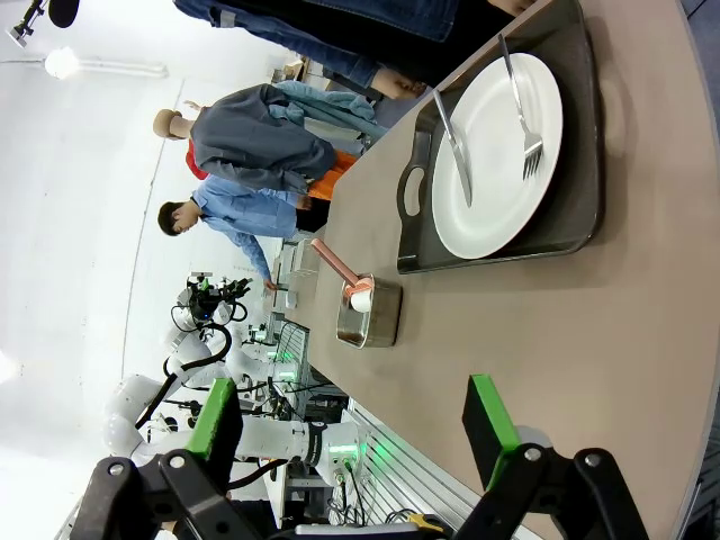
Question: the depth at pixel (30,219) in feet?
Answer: 11.5

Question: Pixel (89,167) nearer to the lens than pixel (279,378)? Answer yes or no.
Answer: No.

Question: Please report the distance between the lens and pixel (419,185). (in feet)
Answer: 2.2

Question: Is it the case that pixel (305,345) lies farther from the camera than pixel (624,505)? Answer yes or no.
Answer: Yes.

